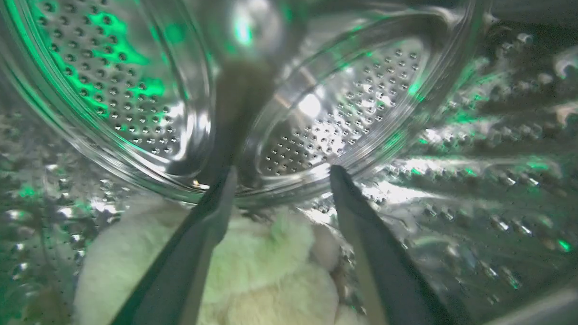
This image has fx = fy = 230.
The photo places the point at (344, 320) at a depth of 15.8 centimetres.
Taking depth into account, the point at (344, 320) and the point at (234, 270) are 8.4 centimetres apart.
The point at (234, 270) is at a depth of 14.1 centimetres.
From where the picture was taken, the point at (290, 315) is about 15.2 centimetres away.
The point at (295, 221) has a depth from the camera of 15.6 centimetres.
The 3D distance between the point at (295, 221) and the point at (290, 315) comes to 6.1 centimetres.
